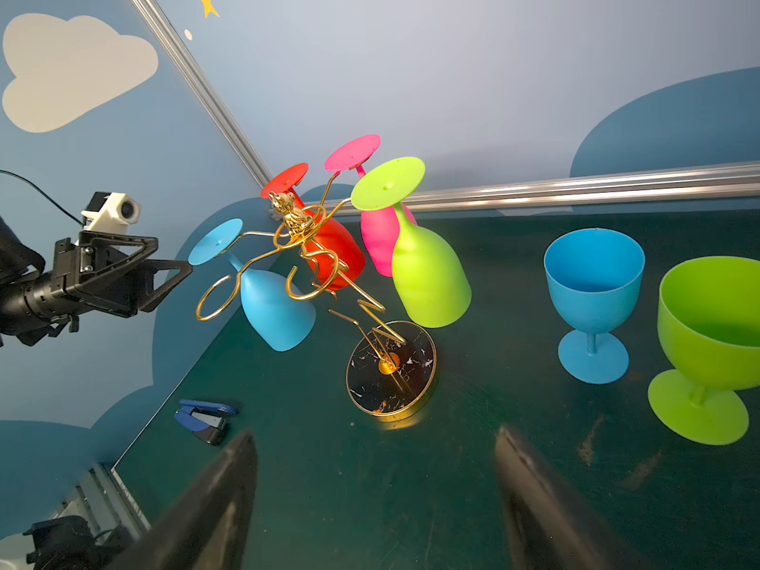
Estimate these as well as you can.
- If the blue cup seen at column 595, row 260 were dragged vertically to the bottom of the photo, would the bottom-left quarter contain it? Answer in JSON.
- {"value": "no"}
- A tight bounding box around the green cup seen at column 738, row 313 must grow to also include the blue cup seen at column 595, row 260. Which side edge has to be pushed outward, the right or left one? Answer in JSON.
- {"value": "left"}
